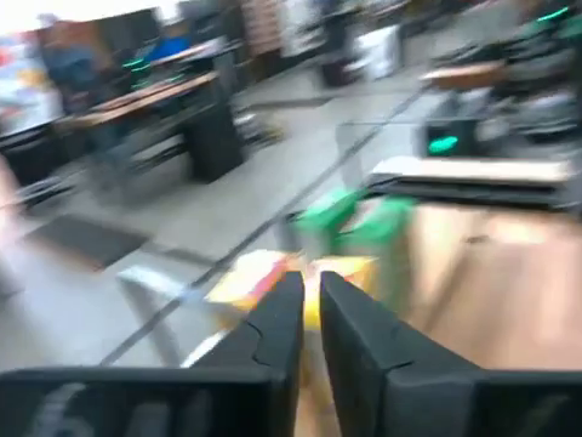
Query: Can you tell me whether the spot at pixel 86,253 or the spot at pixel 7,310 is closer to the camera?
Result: spot at pixel 7,310
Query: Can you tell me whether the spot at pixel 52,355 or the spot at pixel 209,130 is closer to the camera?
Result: spot at pixel 52,355
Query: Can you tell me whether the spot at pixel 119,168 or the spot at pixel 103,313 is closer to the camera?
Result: spot at pixel 103,313
